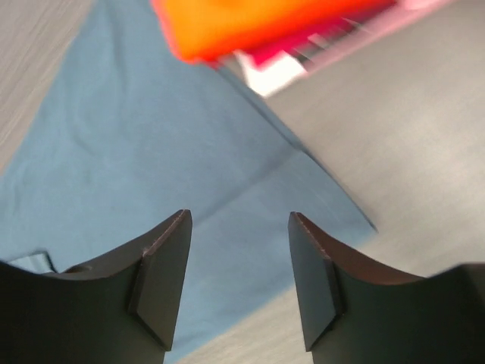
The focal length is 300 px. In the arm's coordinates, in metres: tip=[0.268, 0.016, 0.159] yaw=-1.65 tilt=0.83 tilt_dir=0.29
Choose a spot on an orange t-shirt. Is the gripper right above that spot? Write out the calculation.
Orange t-shirt: pixel (250, 23)
Where the gripper would land: (295, 184)
Gap right in the image: about -0.011 m
Gap up in the image: about 0.110 m
Image right, in the arm's axes = (cos(yaw), sin(yaw)) = (cos(-1.65), sin(-1.65)) = (-0.079, -0.997)
Image up, in the arm's axes = (-sin(yaw), cos(yaw)) = (0.997, -0.079)
Move = gap right * image right + gap up * image up = -0.011 * (-0.079, -0.997) + 0.110 * (0.997, -0.079) = (0.111, 0.002) m
Target = tip + move = (0.268, 0.016) + (0.111, 0.002) = (0.379, 0.018) m
Length of the move = sqrt(0.111^2 + 0.002^2) = 0.111 m
Lined up (within 0.02 m)? 0.111 >= 0.02, so no
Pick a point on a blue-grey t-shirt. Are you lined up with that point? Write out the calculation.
Blue-grey t-shirt: pixel (144, 152)
Where the gripper would land: (295, 184)
Gap right in the image: about -0.173 m
Gap up in the image: about 0.028 m
Image right, in the arm's axes = (cos(yaw), sin(yaw)) = (cos(-1.65), sin(-1.65)) = (-0.079, -0.997)
Image up, in the arm's axes = (-sin(yaw), cos(yaw)) = (0.997, -0.079)
Move = gap right * image right + gap up * image up = -0.173 * (-0.079, -0.997) + 0.028 * (0.997, -0.079) = (0.042, 0.170) m
Target = tip + move = (0.268, 0.016) + (0.042, 0.170) = (0.310, 0.186) m
Length of the move = sqrt(0.042^2 + 0.170^2) = 0.175 m
Lined up (within 0.02 m)? 0.175 >= 0.02, so no
